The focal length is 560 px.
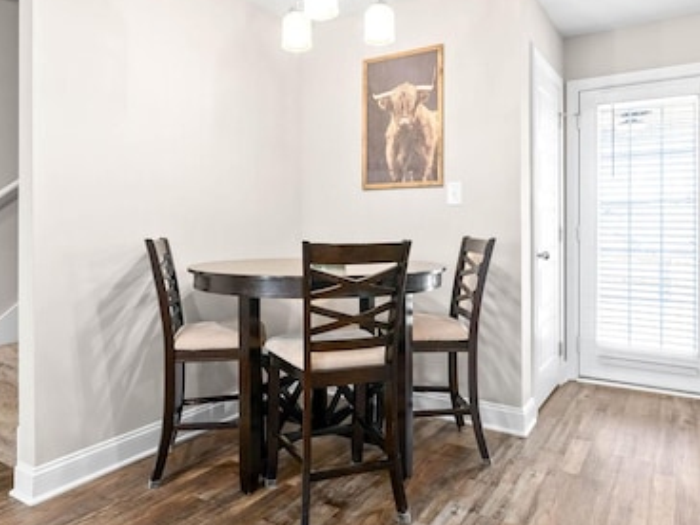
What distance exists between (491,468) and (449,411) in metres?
0.29

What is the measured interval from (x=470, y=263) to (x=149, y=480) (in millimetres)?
1754

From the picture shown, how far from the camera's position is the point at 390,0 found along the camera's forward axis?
314 centimetres

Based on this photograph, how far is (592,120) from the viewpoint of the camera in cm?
369

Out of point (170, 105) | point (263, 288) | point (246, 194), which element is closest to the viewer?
point (263, 288)

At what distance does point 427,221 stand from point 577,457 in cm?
137

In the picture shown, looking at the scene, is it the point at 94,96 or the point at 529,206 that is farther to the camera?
the point at 529,206

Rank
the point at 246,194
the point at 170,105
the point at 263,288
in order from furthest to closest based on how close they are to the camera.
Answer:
the point at 246,194 → the point at 170,105 → the point at 263,288

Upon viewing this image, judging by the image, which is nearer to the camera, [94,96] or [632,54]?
[94,96]

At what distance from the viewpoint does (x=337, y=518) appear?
2.07 metres

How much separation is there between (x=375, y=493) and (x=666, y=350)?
7.63 feet

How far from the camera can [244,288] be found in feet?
6.87

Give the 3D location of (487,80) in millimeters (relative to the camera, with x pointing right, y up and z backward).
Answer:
(726, 963, -2904)

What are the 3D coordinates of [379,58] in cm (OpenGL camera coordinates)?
(17, 121, -321)

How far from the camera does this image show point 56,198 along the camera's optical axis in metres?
2.19

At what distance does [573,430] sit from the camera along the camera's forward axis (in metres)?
2.99

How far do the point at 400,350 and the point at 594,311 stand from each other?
2.12m

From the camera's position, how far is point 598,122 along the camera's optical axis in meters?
3.68

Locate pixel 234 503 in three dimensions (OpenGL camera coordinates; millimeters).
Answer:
(-439, -906, -2170)

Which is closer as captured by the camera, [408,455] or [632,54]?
[408,455]

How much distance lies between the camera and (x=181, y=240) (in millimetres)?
2787

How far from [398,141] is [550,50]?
47.6 inches

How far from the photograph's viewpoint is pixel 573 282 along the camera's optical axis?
3.85 meters
